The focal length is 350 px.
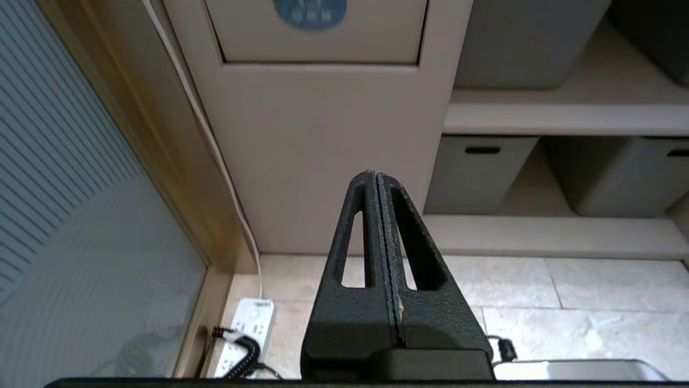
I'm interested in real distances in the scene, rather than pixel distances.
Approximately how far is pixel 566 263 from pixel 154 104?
3.335 feet

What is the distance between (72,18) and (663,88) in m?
0.98

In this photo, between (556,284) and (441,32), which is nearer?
(441,32)

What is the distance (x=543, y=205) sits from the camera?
101.2 centimetres

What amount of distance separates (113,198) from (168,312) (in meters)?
0.28

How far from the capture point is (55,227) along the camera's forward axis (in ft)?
1.38

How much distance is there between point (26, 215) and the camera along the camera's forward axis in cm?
38.5

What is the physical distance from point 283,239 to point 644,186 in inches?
35.84

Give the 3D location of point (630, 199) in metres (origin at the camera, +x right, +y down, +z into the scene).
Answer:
(0.741, -0.003, 0.903)

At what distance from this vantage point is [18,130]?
1.219ft

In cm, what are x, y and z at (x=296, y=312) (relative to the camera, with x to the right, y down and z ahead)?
(-11.6, 27.2, 85.7)

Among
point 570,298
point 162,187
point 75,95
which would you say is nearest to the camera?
point 75,95

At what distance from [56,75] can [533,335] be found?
990 mm

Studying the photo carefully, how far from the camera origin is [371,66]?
0.53 metres

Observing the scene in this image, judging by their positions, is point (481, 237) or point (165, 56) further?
point (481, 237)

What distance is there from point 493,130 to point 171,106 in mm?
545

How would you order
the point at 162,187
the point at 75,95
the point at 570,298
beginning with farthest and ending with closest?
1. the point at 570,298
2. the point at 162,187
3. the point at 75,95

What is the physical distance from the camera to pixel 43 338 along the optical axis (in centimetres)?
41.3

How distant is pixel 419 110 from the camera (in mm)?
583

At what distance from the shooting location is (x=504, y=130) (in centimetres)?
62.6

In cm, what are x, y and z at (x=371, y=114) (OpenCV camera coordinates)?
(4.7, -14.5, 59.5)

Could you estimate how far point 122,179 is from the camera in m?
0.54
